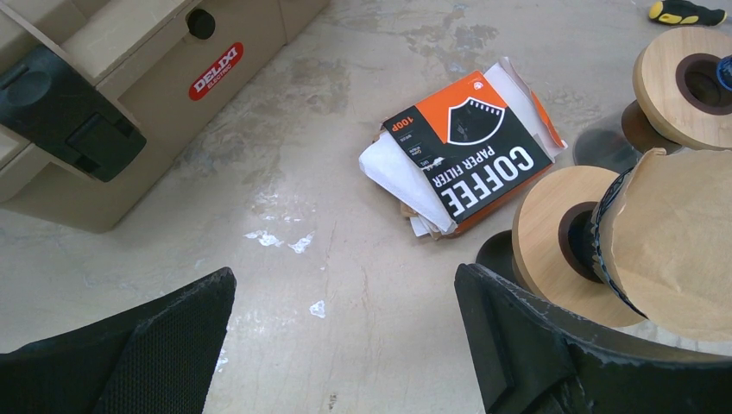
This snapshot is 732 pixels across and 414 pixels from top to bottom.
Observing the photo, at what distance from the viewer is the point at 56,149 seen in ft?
0.80

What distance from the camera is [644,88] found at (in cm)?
31.1

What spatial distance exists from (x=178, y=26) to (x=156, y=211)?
20.3 cm

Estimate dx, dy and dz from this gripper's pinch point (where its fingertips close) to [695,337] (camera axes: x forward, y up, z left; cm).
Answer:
(2.7, -3.7, -16.2)

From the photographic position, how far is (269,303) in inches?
14.81

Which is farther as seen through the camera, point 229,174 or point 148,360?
point 229,174

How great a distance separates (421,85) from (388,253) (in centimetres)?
21.6

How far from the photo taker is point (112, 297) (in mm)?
368

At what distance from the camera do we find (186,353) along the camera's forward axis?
104 mm

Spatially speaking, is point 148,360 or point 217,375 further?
point 217,375

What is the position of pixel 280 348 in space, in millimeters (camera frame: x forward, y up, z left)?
(365, -136, 91)

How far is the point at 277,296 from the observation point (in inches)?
14.91

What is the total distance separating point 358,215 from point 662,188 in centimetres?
27.5

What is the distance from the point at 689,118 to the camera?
30.4cm

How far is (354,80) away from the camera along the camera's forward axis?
1.502 ft

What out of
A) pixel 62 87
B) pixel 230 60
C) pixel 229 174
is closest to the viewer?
pixel 62 87

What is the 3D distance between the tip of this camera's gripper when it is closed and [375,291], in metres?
0.25

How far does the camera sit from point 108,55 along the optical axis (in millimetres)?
243

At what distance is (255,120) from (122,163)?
165 millimetres

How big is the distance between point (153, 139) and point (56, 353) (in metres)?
0.33

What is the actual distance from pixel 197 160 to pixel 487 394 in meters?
0.39

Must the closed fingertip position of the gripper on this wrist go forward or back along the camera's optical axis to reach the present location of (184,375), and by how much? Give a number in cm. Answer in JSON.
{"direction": "back", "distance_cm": 4.5}

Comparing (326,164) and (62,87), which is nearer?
(62,87)

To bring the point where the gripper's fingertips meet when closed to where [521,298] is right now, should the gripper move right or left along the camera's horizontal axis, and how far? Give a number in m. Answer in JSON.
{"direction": "right", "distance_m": 0.050}

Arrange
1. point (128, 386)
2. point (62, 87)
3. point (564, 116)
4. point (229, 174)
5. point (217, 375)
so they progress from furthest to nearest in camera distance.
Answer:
1. point (564, 116)
2. point (229, 174)
3. point (217, 375)
4. point (62, 87)
5. point (128, 386)

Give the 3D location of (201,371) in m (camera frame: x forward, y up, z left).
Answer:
(0.114, -0.050, 0.053)

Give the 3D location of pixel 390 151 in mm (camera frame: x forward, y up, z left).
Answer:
(376, 60, -19)
